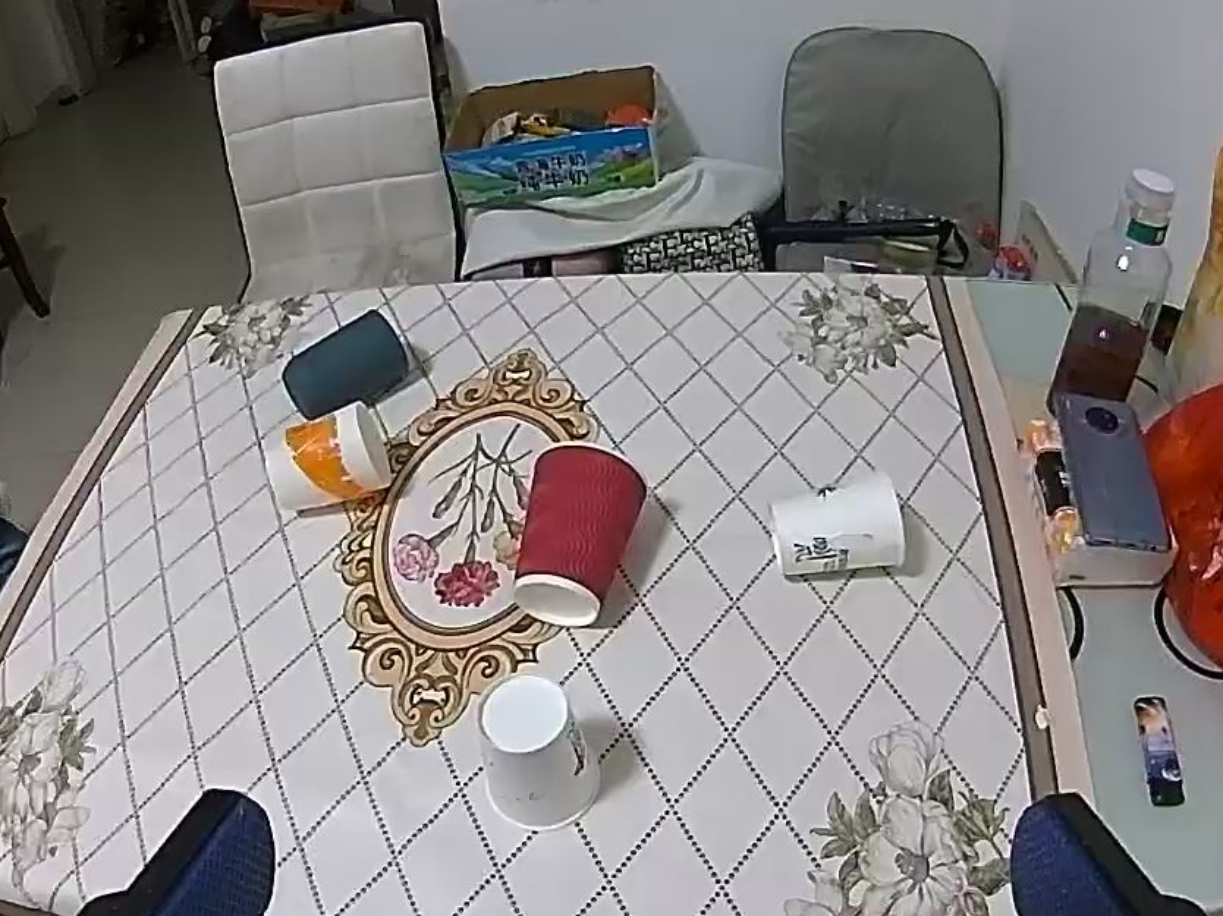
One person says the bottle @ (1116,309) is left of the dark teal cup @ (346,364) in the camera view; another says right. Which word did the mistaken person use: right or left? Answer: left
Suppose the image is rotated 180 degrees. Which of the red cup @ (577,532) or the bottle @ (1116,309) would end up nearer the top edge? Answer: the red cup
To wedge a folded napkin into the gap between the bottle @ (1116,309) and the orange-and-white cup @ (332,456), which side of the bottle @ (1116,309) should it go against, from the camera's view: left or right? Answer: left
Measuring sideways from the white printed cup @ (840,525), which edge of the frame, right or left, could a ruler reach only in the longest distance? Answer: left
